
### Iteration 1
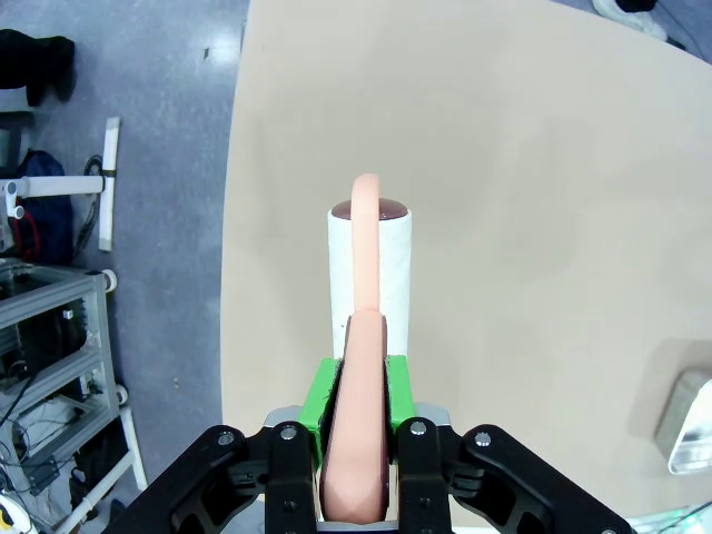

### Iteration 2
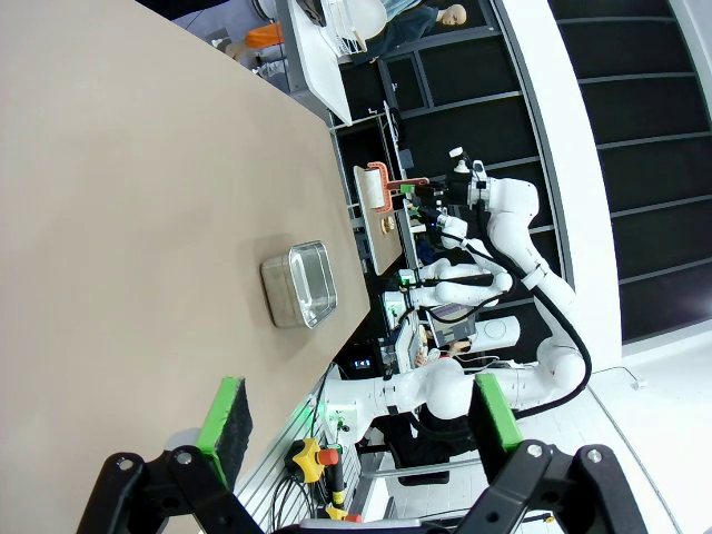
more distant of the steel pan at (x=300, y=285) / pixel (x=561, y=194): Pixel (x=561, y=194).
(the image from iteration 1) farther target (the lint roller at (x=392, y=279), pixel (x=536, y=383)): Pixel (x=536, y=383).
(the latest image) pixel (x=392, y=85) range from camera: 3.860 metres.
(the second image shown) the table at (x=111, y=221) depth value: 0.318 metres.
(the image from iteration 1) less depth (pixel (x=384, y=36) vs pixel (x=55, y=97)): Pixel (x=384, y=36).
